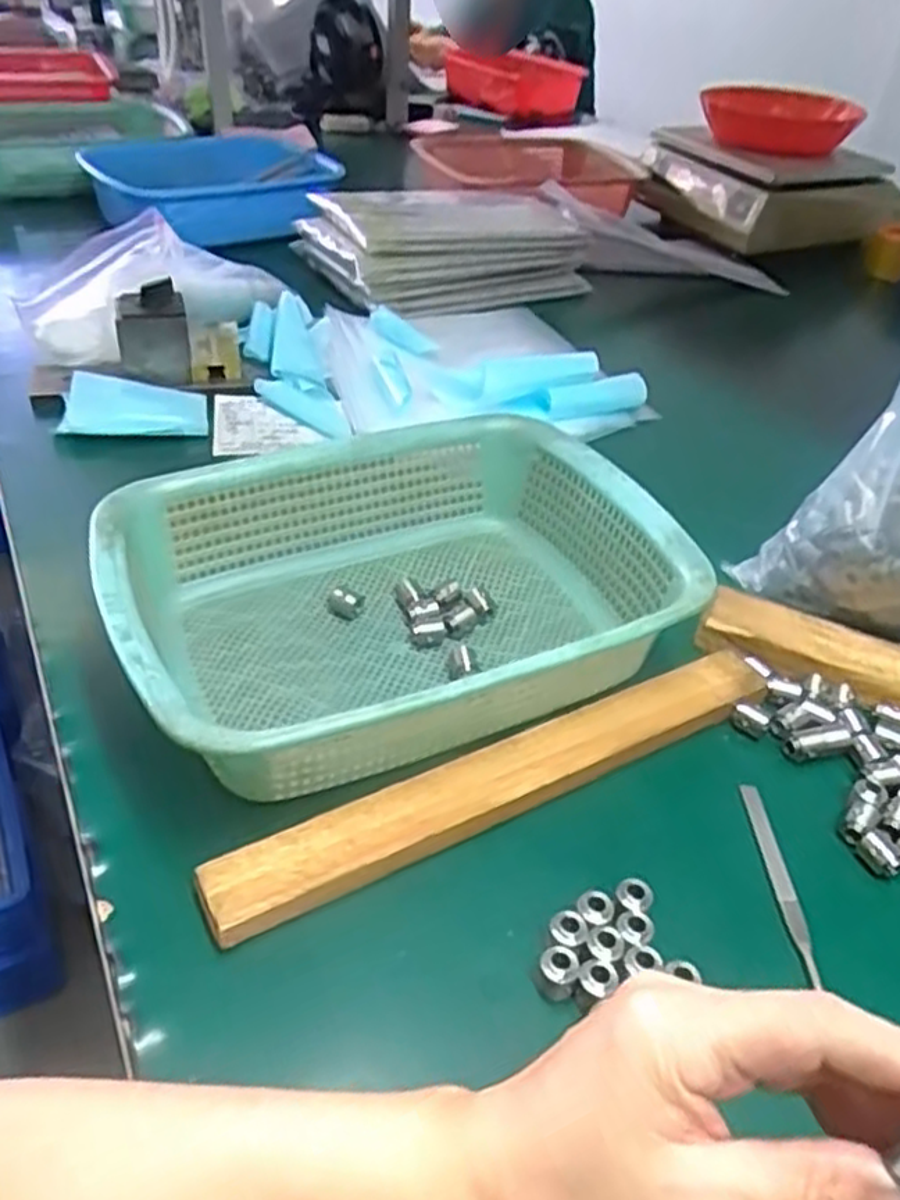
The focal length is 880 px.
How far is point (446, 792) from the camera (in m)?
0.423
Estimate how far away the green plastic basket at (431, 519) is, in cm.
48.6
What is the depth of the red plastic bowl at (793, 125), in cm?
114.8
